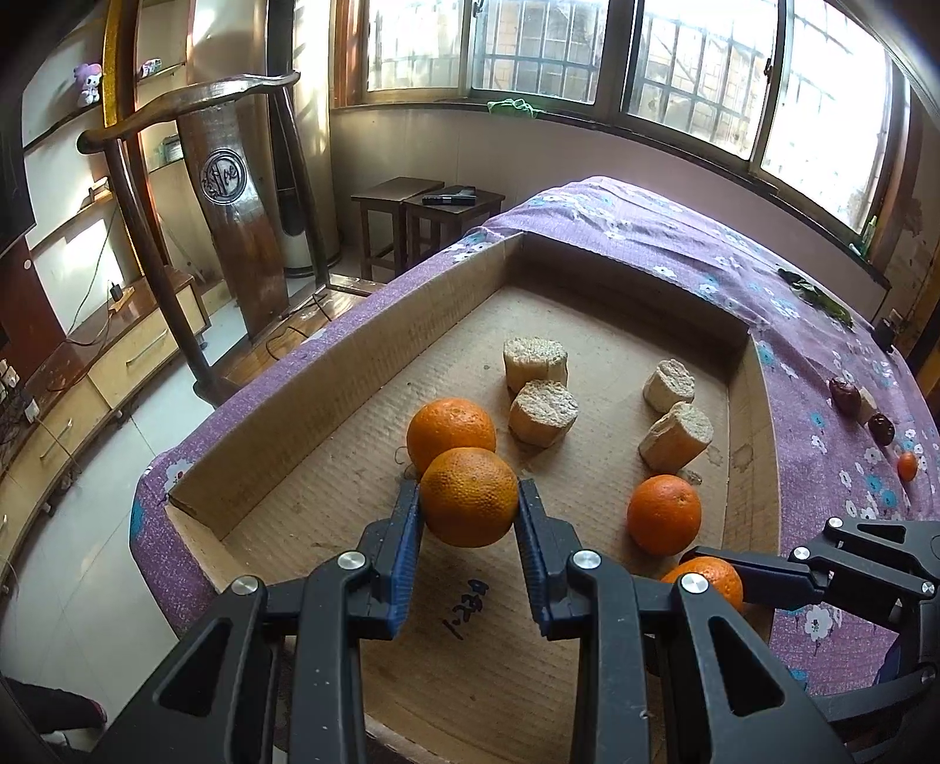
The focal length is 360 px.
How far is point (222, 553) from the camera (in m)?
0.098
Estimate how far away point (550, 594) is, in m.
0.071
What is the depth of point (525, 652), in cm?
10.2
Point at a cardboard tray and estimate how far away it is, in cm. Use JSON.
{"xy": [288, 492], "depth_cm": 13.8}
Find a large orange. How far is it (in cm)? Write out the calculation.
Position in the image: (442, 425)
Edge pixels: (406, 444), (490, 418)
Apparent size = √((490 - 406)² + (444 - 418)²) = 88 px
Physical size ≈ 3.4 cm
Depth = focal length · physical size / apparent size = 360 · 3.4 / 88 = 13.9 cm
